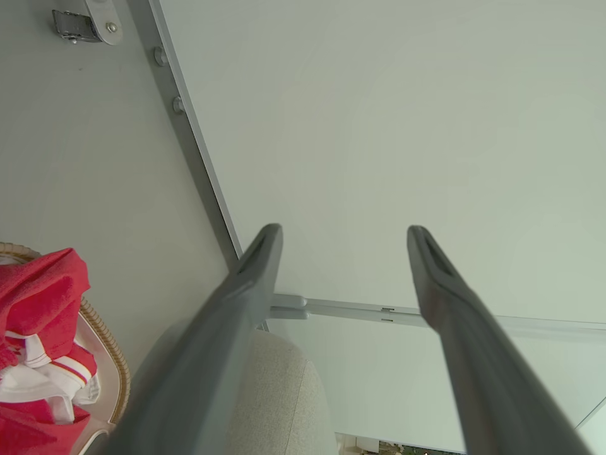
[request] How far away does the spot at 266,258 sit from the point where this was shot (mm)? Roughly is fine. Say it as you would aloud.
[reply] Ninety-two millimetres.
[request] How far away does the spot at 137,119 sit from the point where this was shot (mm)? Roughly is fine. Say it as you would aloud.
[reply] Six hundred millimetres.
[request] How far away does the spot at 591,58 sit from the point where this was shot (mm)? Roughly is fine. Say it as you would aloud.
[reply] Three hundred eighty-one millimetres.
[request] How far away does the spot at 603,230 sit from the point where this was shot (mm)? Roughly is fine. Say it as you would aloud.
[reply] Five hundred thirty-six millimetres.
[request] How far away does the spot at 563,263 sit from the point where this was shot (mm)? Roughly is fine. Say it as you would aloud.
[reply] Six hundred fourteen millimetres.
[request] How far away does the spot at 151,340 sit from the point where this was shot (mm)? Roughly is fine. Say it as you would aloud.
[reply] Six hundred seventy-three millimetres.
